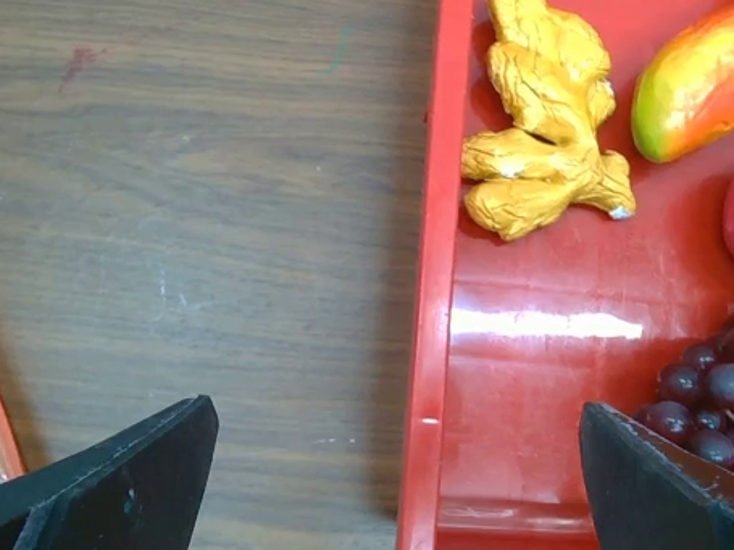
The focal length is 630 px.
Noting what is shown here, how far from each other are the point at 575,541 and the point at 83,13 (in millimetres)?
350

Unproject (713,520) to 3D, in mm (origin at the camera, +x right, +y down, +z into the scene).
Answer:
(46, 32, 77)

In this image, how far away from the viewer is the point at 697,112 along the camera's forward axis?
0.958 ft

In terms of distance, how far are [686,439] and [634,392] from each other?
1.96 inches

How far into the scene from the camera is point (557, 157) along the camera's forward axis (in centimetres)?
30.7

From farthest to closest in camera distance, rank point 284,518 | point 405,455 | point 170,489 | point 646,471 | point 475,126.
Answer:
point 475,126 → point 284,518 → point 405,455 → point 170,489 → point 646,471

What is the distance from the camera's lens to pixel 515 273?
31.7 cm

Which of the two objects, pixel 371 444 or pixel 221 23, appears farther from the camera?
pixel 221 23

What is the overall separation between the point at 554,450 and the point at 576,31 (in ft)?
0.702

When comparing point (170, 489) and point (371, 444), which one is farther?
point (371, 444)

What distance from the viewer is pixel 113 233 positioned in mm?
309

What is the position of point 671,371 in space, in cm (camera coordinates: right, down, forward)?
(14.0, 4.4, 27.5)

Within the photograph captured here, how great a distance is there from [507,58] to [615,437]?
0.773 ft

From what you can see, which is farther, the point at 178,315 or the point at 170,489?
the point at 178,315

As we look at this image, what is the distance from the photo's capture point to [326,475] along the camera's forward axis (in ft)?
0.975

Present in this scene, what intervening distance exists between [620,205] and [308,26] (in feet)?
0.603

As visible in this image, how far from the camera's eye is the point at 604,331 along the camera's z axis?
31.6 cm

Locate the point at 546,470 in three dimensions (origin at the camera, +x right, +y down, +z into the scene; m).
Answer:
(0.089, 0.097, 0.302)

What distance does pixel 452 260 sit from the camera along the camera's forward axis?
24.1 centimetres

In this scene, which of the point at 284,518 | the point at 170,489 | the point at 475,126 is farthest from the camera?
the point at 475,126

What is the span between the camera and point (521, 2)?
314 millimetres

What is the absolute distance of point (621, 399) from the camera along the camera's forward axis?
0.310 metres

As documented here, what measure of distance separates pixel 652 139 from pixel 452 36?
0.119 m
